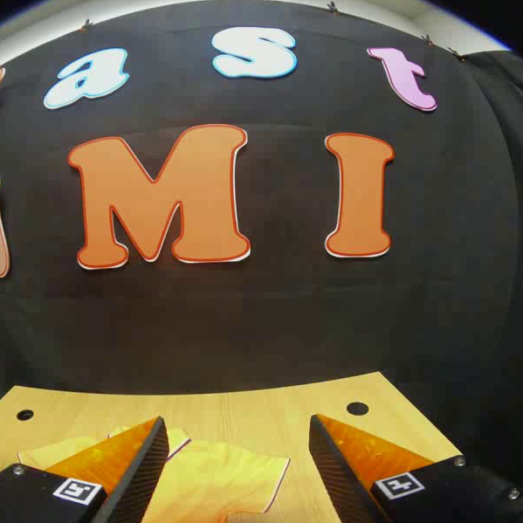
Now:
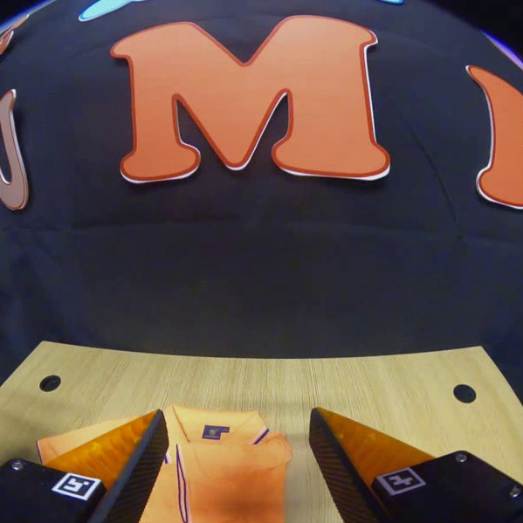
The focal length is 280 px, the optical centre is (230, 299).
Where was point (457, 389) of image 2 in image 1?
[350, 406]
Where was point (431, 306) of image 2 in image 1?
[312, 342]
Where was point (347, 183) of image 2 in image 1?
[222, 264]
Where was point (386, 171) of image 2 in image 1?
[247, 253]
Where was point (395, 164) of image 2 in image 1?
[255, 245]
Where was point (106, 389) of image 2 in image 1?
[69, 420]
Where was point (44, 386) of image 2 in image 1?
[20, 417]
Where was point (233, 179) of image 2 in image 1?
[149, 267]
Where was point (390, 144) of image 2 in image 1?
[251, 230]
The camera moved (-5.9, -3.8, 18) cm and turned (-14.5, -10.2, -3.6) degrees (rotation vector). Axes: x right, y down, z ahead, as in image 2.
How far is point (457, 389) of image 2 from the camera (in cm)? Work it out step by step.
Match in image 1: (350, 406)
Lens distortion: too large to triangulate
Depth ≈ 36.4 cm
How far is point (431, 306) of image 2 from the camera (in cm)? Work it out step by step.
Match in image 1: (312, 342)
Lens distortion: too large to triangulate
Depth ≈ 39.2 cm
